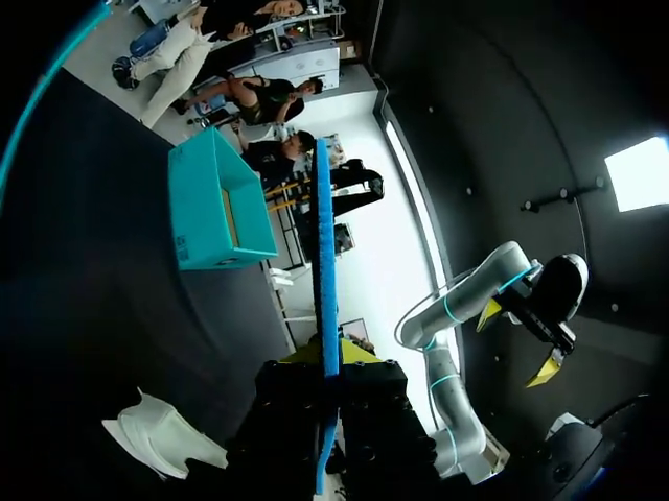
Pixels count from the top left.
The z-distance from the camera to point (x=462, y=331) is 290.6cm.
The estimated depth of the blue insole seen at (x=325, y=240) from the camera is 7.1cm.
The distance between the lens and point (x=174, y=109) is 135.2cm.
